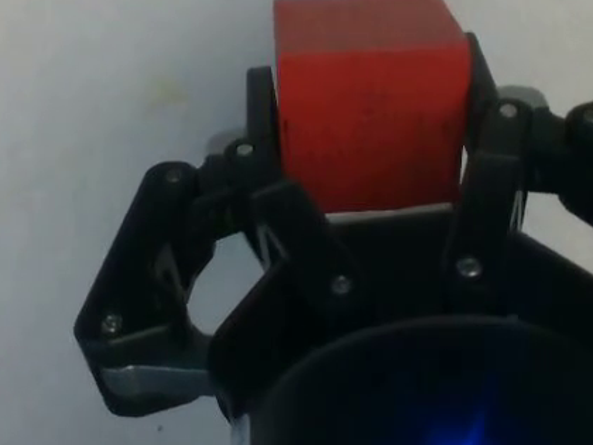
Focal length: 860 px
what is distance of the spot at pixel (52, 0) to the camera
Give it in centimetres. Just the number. 33.3
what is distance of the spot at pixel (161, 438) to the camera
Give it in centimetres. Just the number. 45.1
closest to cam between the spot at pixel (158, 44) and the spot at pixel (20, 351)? spot at pixel (158, 44)
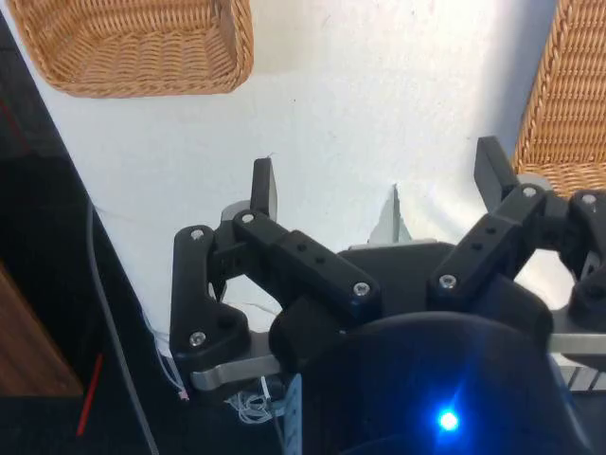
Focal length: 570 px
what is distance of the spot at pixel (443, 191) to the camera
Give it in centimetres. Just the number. 70.3
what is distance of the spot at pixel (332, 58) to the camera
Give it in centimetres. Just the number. 57.6
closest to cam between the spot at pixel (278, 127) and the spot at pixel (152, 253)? spot at pixel (278, 127)
